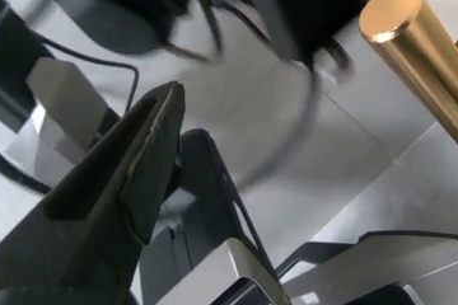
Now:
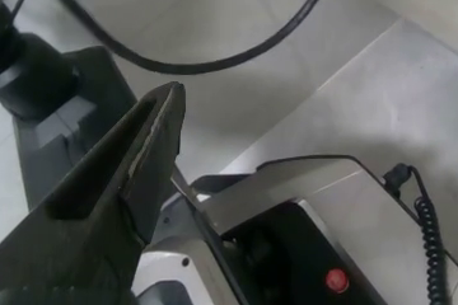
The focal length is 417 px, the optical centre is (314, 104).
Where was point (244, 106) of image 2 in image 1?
[352, 154]
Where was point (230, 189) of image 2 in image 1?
[333, 259]
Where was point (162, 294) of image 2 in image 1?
out of view
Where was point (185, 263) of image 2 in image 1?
out of view
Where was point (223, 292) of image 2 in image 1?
out of view
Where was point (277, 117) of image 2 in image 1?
[387, 163]
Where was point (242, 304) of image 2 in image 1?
out of view
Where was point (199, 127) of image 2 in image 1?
[307, 176]
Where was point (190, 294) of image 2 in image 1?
out of view
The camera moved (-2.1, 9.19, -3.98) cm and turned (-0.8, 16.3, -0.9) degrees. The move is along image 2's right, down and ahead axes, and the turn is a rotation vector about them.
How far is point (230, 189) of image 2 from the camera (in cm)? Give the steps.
In image 1: (333, 259)
Lens distortion: small
Corrected for the turn = (333, 259) rotated by (0.8, -16.3, 0.9) degrees = (210, 256)
Shift in y = 256 - 189 = 67 px
Pixels from centre = 256 - 104 = 152 px
Depth = (focal length · move down - pixels from centre · move ahead) / shift = (417 · 9.19 - 152 · (-3.98)) / 67 = (3832.23 - (-604.96)) / 67 = 4437.19 / 67 = 66.2 cm
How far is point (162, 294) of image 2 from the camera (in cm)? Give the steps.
In image 1: out of view, so can't triangulate
Estimated depth ≈ 36.3 cm
